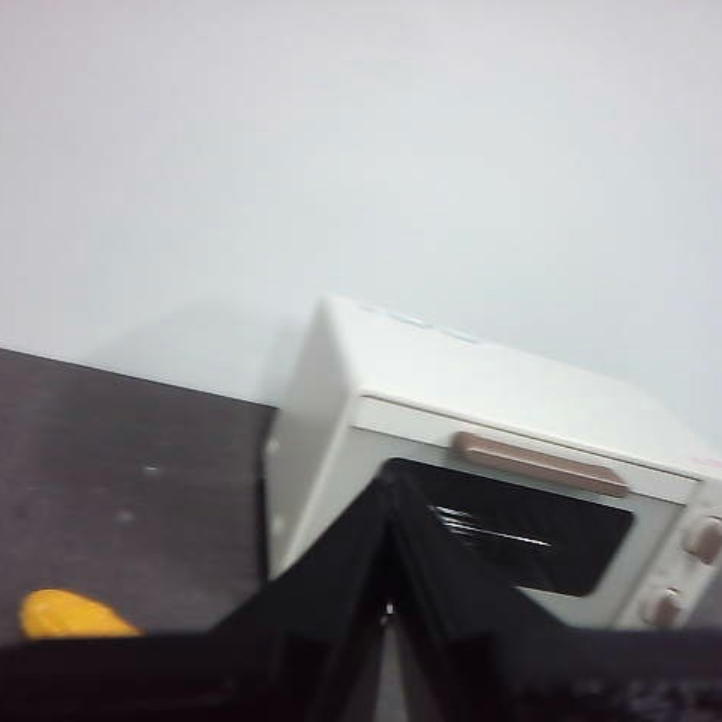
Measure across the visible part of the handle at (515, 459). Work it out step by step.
Real size ≈ 13.1 cm
Edges: (451, 443), (628, 488)
Size in the image = √((628 − 451)² + (488 − 443)²) = 183 px
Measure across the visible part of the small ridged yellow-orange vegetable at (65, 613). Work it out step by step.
Real size ≈ 5.5 cm
Edges: (20, 614), (114, 612)
Size in the image = √((114 − 20)² + (614 − 612)²) = 94 px
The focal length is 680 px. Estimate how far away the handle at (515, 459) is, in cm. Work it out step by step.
Distance from the camera = focal length × real size / size in the image = 680 × 13.1 / 183 = 48.7 cm
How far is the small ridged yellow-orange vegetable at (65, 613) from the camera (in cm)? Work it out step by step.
Distance from the camera = focal length × real size / size in the image = 680 × 5.5 / 94 = 39.8 cm
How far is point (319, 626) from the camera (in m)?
0.08
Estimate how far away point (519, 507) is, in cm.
51.3
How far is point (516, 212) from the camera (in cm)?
83.0
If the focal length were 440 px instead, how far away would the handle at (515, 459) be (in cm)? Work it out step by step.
Distance from the camera = focal length × real size / size in the image = 440 × 13.1 / 183 = 31.5 cm
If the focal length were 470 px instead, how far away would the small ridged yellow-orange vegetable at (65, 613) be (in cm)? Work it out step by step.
Distance from the camera = focal length × real size / size in the image = 470 × 5.5 / 94 = 27.5 cm
